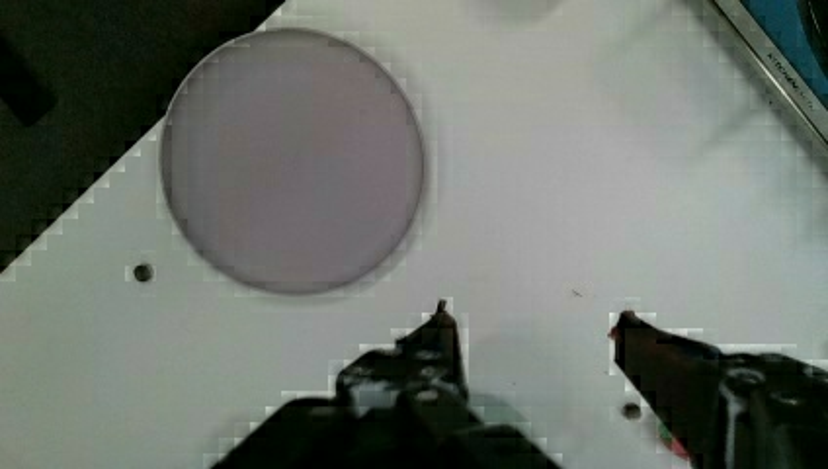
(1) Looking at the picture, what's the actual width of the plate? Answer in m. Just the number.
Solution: 0.236
